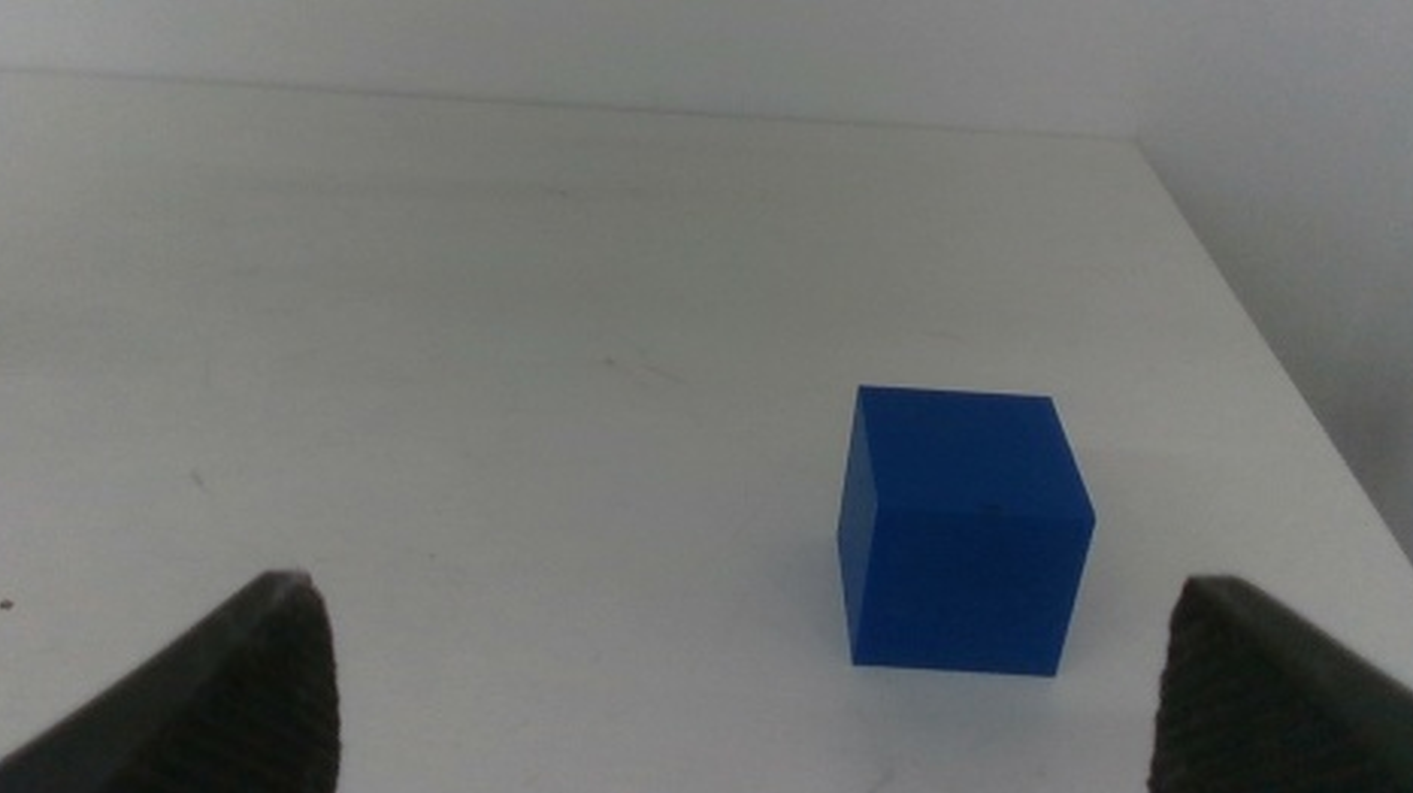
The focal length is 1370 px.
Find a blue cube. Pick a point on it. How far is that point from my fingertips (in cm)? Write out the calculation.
Where the fingertips would meet: at (760, 662), depth ≈ 11.9 cm
Blue cube: at (960, 528), depth ≈ 31.5 cm
Forward = object depth - fingertip depth = 31.5 - 11.9 = 19.6 cm
Right of the fingertips ≈ 5.7 cm
Down from the fingertips ≈ 2.2 cm
Straight-line distance = sqrt(forward^2 + right^2 + down^2) = sqrt(19.6^2 + 5.7^2 + 2.2^2) = 20.5 cm
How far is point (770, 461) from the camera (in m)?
0.416
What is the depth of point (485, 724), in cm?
32.0
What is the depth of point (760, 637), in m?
0.351
